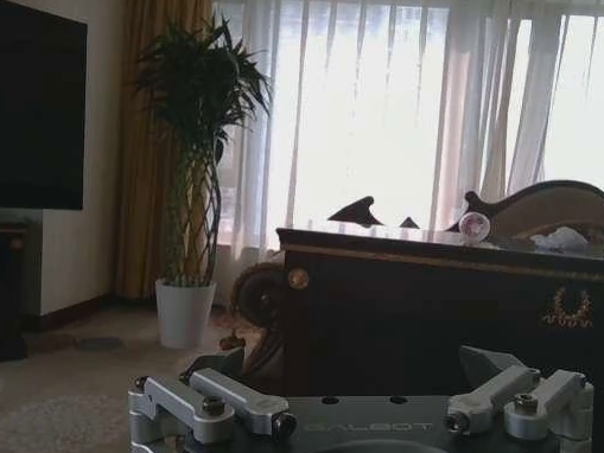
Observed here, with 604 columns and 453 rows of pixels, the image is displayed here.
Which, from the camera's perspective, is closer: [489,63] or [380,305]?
[380,305]

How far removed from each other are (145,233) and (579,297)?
9.146 feet

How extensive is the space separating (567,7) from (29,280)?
356.7cm

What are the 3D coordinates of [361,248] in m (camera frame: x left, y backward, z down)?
(-0.115, -0.898, 0.043)

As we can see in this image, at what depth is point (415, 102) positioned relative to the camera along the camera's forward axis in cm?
304.5

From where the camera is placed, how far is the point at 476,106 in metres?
2.985

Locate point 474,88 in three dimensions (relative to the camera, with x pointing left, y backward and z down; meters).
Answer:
(-1.106, -2.980, -0.888)

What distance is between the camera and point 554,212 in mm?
2334

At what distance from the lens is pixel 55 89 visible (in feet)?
7.704

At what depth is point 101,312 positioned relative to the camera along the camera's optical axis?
3051 mm

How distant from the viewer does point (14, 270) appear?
7.128ft

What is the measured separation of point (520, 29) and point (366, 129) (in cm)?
115.9

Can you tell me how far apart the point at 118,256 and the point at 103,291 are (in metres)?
0.249

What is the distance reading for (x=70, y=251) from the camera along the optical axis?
2.798m

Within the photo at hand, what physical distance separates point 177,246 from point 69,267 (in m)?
0.725

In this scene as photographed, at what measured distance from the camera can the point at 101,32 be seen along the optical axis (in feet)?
9.498

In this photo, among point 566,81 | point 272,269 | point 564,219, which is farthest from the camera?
point 566,81

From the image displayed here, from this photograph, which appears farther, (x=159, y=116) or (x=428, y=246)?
(x=159, y=116)

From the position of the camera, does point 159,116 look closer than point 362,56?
Yes

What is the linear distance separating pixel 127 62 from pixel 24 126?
1.049 meters

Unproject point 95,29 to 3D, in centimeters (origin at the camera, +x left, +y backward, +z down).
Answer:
(119.9, -284.2, -114.9)

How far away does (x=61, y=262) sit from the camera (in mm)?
2723

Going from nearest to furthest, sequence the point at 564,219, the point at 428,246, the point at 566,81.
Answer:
the point at 428,246 → the point at 564,219 → the point at 566,81
